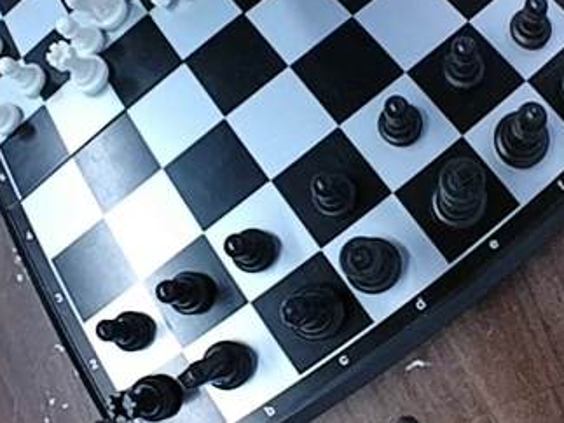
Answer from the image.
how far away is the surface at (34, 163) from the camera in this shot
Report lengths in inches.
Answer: ~9.7 inches.
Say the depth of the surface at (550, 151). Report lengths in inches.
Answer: ~7.5 inches.
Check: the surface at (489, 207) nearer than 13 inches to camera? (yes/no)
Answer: Yes.
